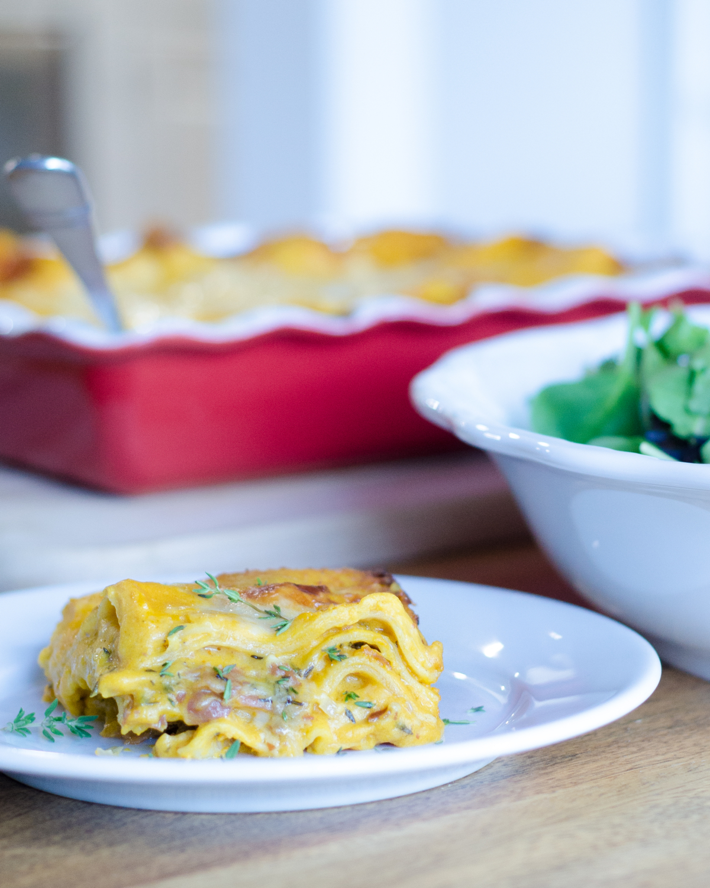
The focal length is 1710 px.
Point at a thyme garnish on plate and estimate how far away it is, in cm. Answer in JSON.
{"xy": [239, 600], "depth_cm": 47.3}
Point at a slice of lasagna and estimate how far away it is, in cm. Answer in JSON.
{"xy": [248, 665], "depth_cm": 45.8}
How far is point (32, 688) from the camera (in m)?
0.514
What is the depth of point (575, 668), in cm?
50.2
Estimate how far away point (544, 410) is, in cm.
62.4
